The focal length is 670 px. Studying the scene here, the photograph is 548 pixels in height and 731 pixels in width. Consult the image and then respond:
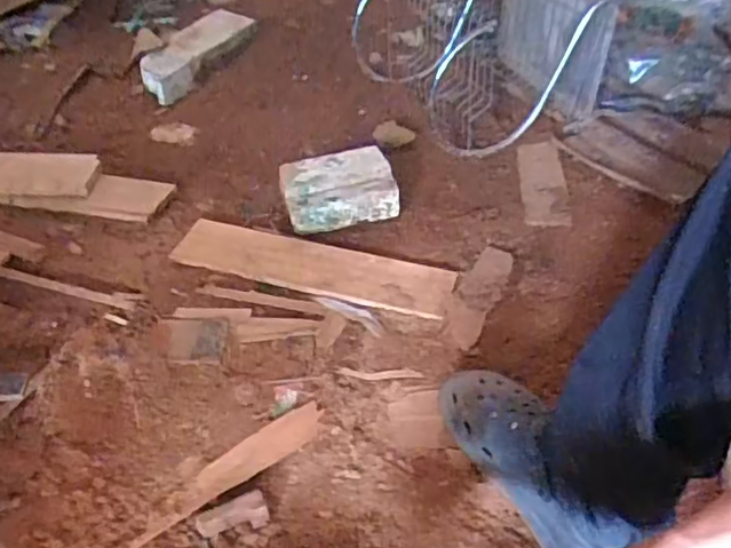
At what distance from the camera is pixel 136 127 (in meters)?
1.330

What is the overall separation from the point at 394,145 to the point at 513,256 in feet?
1.138

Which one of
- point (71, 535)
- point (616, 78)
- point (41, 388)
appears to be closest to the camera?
point (71, 535)

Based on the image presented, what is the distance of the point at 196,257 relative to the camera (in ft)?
3.287

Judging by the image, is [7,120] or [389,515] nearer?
[389,515]

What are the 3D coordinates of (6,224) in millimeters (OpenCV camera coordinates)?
(-567, -78, 1040)

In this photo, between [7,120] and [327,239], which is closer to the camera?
[327,239]

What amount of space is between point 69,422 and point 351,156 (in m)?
0.571

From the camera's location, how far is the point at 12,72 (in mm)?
1406

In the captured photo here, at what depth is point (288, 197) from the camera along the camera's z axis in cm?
101.7

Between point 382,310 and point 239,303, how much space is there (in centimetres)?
20.0

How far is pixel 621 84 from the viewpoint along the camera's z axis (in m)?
1.438

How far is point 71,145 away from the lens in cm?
128.5

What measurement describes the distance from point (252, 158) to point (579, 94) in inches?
25.22

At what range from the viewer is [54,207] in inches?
41.83

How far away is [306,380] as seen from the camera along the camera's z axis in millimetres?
831

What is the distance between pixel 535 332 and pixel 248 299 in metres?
0.391

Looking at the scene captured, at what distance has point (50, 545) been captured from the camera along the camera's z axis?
664mm

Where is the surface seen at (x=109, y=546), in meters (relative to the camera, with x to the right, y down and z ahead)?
(-0.256, 0.271, 0.663)

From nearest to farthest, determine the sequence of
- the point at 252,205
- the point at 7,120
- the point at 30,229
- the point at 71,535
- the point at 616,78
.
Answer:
the point at 71,535 < the point at 30,229 < the point at 252,205 < the point at 7,120 < the point at 616,78

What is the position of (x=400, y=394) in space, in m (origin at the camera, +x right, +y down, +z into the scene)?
(0.042, 0.146, 0.823)

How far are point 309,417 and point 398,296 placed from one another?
22.3cm

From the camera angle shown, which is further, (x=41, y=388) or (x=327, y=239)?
(x=327, y=239)
